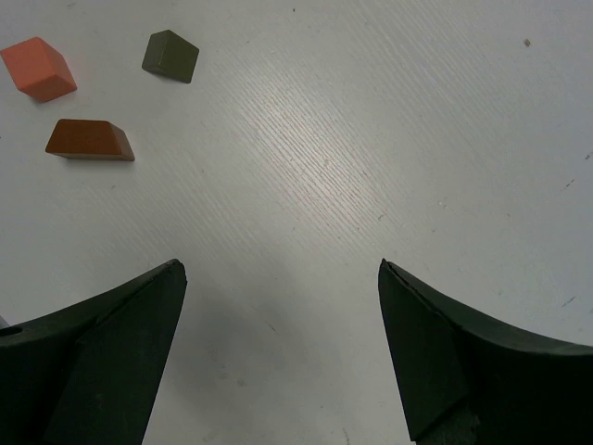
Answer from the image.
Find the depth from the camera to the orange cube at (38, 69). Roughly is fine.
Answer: 25 cm.
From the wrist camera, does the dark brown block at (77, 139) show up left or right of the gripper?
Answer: Left.
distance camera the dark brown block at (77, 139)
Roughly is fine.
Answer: 26 cm.
